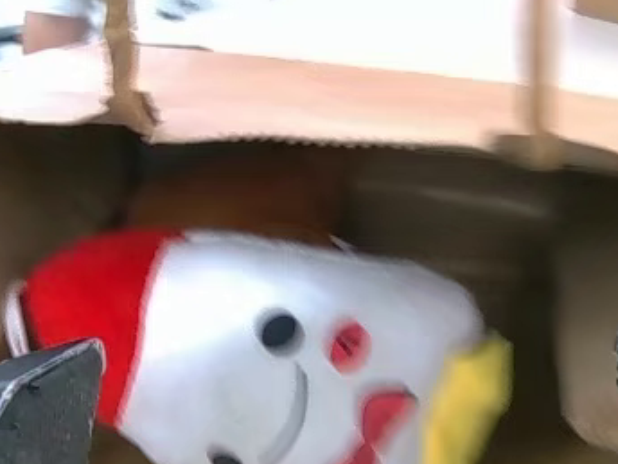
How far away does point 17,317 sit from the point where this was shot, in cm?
17.7cm from the camera.

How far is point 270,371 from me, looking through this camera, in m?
Approximately 0.152m.

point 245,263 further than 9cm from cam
yes

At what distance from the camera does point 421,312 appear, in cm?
Looks like 15.7cm.

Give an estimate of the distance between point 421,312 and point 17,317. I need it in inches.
Roughly 4.0in in a straight line.

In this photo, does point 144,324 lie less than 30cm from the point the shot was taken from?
yes

